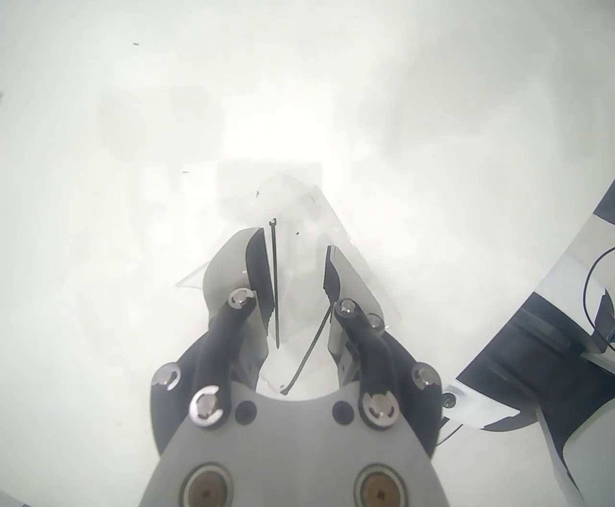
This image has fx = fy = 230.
- the depth at the point at [75, 390] (cm)? No need to be exact.
- 20 cm.
- Distance of the point at [128, 407] from the lens (cm)? No need to be exact.
- 20 cm.
- distance camera the point at [284, 243]
(in cm) No need to be exact.
- 16 cm.
